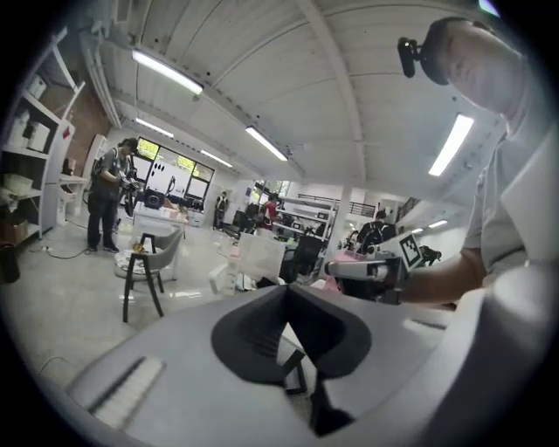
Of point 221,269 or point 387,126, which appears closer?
point 221,269

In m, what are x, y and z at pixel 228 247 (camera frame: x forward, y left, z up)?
(3.388, 1.450, -0.673)

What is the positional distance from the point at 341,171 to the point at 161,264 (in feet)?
12.838

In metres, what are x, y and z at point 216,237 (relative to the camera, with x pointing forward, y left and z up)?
(3.850, 2.053, -0.476)

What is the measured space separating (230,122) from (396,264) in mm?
3462

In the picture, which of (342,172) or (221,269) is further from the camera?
(342,172)

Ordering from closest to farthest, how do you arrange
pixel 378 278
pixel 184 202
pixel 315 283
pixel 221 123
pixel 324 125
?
pixel 378 278, pixel 315 283, pixel 324 125, pixel 221 123, pixel 184 202

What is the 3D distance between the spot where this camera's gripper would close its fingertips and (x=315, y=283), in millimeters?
860

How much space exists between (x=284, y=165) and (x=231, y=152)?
5.887 ft

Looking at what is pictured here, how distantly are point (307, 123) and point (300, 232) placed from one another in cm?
246.0

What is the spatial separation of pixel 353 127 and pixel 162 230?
2.791 m

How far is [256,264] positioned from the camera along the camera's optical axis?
1207 millimetres

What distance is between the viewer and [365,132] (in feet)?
5.523

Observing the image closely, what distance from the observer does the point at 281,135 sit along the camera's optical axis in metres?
2.534

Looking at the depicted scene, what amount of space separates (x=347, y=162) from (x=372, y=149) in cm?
78.2

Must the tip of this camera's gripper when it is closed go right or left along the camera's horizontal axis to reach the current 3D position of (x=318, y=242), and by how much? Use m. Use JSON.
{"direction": "right", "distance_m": 0.706}

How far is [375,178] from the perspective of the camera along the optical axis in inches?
114.32

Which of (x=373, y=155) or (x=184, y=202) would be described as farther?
(x=184, y=202)

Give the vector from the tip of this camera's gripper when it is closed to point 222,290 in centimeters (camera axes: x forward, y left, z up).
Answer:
(79.5, 47.0, -47.1)

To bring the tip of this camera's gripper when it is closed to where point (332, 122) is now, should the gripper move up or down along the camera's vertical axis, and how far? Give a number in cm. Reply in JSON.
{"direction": "up", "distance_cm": 168.5}

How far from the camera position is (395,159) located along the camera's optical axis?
1.932 m

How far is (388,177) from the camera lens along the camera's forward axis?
8.564 ft

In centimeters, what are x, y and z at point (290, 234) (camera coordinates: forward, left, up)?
(365.7, -23.2, -32.8)

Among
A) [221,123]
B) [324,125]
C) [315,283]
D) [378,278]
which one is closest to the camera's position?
[378,278]

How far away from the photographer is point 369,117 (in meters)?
1.373

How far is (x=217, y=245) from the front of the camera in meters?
3.217

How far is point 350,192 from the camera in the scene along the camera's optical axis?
3.242 m
